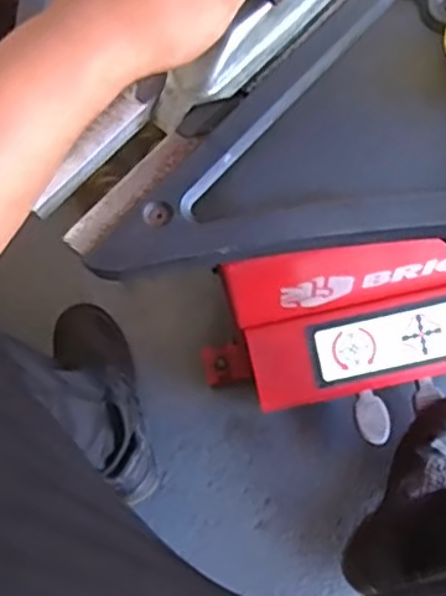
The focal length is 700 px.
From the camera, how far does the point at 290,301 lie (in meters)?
0.740

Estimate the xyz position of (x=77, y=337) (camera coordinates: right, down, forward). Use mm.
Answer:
(-204, 59, 999)

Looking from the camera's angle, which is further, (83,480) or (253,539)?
(253,539)

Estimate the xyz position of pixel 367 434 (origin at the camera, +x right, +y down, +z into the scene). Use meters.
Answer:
(0.194, 0.184, 0.912)

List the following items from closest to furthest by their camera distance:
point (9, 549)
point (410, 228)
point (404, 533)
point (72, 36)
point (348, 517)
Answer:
point (72, 36), point (410, 228), point (9, 549), point (404, 533), point (348, 517)

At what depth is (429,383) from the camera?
37.62 inches

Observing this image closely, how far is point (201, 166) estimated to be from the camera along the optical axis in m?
0.424

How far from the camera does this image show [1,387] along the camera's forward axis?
49.1 centimetres

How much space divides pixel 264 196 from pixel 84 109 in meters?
0.121

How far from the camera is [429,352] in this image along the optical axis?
78.6cm

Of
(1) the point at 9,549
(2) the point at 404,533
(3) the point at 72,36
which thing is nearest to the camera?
(3) the point at 72,36

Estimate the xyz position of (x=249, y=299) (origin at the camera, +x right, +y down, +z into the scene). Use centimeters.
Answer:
(3.1, 0.3, 78.9)

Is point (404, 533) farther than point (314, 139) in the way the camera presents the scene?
Yes

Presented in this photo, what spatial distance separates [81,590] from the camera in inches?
17.78

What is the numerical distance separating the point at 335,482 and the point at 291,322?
0.305 meters

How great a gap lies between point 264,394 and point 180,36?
0.509 m

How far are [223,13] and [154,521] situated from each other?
76.8 cm

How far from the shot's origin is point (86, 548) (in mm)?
463

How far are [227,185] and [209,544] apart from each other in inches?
26.49

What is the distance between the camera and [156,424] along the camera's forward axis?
101.5 cm

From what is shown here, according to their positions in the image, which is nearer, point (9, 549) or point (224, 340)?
point (9, 549)

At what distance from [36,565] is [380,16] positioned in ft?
1.376

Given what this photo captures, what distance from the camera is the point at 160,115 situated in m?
0.456
